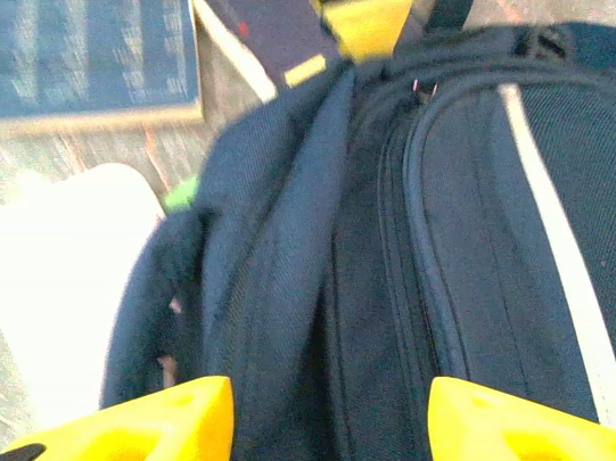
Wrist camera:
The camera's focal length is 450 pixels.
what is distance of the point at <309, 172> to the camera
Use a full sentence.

From the viewpoint of this photo, the point at <309, 172> is 15.6 centimetres away.

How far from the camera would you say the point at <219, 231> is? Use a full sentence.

In this image, the depth of the point at <219, 231> is roughly 14.9 centimetres.

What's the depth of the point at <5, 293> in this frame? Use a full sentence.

The scene depth at the point at <5, 293> is 21.8 centimetres.

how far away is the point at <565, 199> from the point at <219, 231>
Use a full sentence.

distance from the point at <219, 231> to the point at <565, 199> is roughly 16.0 centimetres

